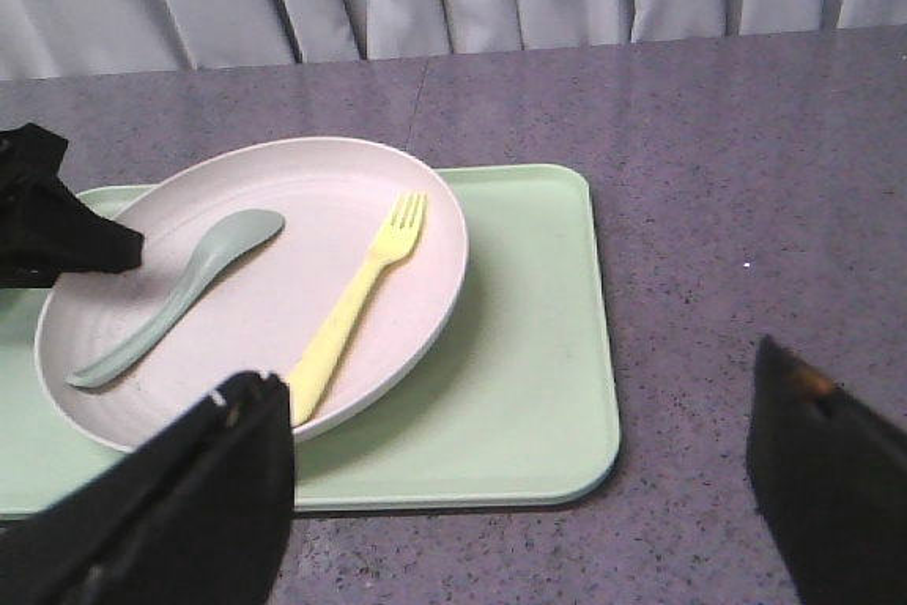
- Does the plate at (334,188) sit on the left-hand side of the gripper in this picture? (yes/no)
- yes
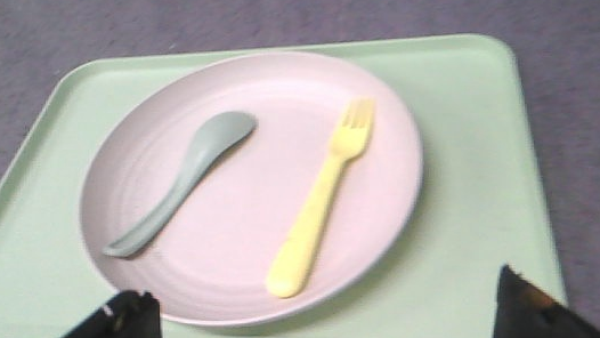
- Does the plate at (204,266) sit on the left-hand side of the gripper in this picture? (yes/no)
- yes
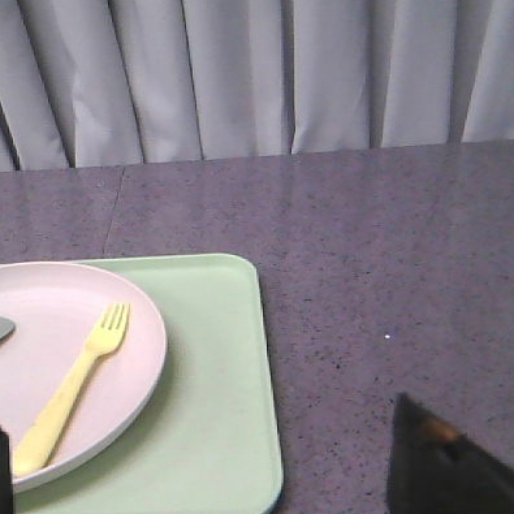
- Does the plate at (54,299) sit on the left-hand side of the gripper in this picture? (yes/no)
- yes
